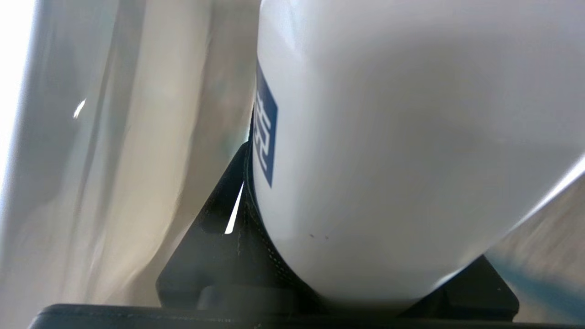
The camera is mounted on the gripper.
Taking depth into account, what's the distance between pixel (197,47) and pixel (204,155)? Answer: The distance is about 16.3 cm.
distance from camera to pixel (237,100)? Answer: It's 46.0 cm away.
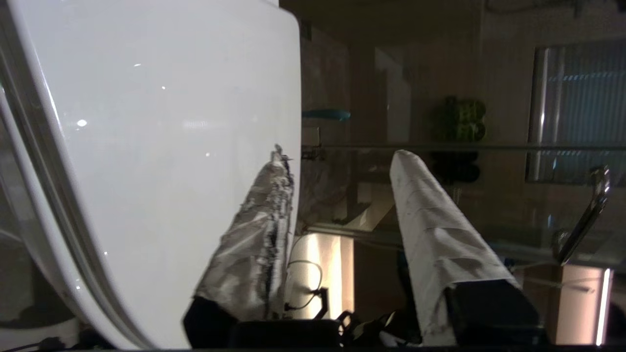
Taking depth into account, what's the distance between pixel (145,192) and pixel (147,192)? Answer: The distance is about 0.2 cm.
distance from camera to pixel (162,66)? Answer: It's 33.8 cm away.
